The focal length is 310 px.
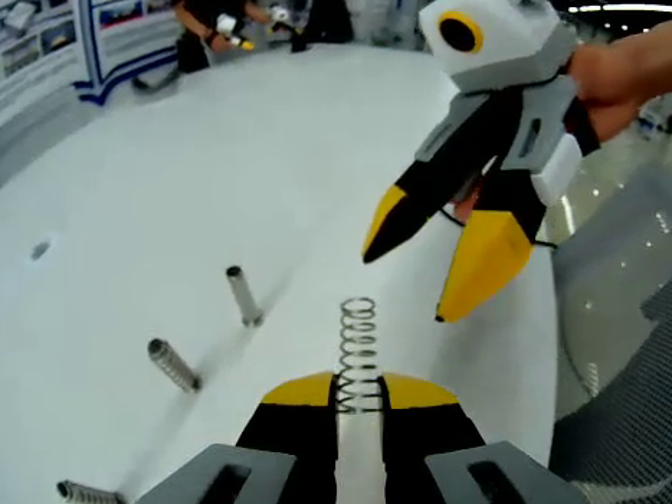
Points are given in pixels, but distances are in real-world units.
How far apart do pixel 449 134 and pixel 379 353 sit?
0.154 metres

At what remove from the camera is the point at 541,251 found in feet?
0.903

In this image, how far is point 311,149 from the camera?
0.430 meters

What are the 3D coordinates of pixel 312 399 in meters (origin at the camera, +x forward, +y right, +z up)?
(0.086, -0.007, -0.045)

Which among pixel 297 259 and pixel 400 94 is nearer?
pixel 297 259

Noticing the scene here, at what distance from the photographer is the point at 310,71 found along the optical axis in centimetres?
84.0

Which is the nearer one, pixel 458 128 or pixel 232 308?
pixel 458 128

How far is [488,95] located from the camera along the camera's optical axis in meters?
0.148

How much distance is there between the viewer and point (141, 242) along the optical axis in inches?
11.49

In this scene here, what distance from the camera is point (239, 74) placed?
86.2cm

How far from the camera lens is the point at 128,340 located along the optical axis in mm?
208

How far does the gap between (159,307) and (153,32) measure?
242.2 cm

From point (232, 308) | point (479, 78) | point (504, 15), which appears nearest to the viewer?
point (504, 15)

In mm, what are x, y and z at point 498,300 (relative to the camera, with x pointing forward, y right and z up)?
(236, 140, -44)

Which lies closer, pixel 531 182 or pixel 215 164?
pixel 531 182

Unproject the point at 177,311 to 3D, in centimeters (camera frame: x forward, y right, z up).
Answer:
(23.2, -13.4, -5.2)

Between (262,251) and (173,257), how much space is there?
0.310 feet

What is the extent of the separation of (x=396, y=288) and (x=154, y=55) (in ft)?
8.191

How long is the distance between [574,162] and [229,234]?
294 mm

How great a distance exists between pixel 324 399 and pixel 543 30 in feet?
0.603

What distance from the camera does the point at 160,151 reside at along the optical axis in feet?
1.483

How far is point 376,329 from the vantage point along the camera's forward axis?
223 mm

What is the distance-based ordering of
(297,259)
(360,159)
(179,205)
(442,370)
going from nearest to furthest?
(442,370), (297,259), (179,205), (360,159)
